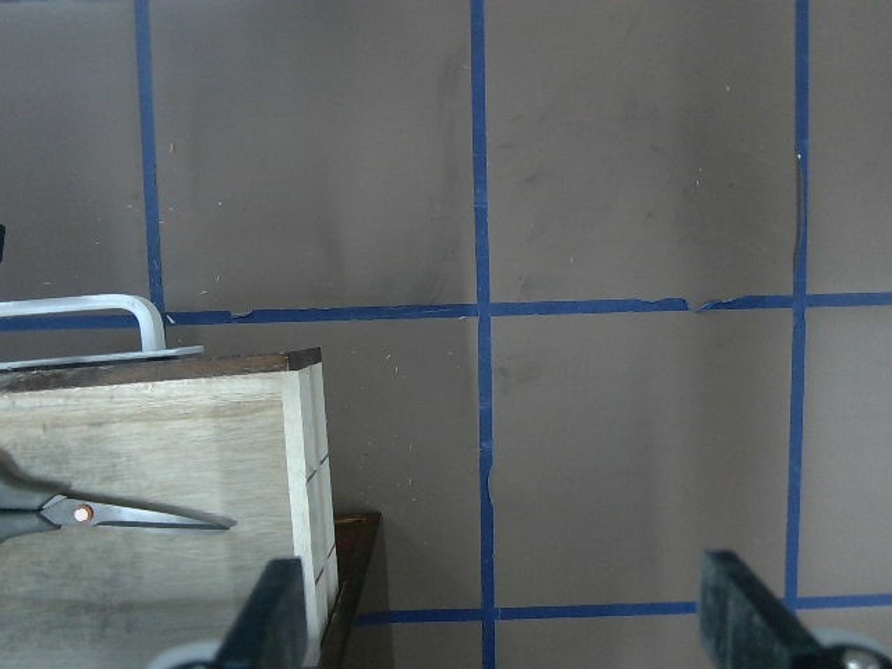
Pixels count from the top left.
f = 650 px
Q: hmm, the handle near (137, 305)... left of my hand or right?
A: Left.
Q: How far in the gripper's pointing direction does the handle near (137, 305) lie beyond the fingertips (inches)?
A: It's 7 in.
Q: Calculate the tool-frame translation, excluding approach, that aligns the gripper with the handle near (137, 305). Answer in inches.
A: In the end effector's frame, pointing the fingers straight at the handle near (137, 305) calls for a shift of 7 in to the left and 2 in up.
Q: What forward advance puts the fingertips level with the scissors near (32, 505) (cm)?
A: 18 cm in the pointing direction.
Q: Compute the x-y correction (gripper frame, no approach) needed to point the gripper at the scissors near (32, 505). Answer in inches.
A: Go 9 in to the left and 2 in down.
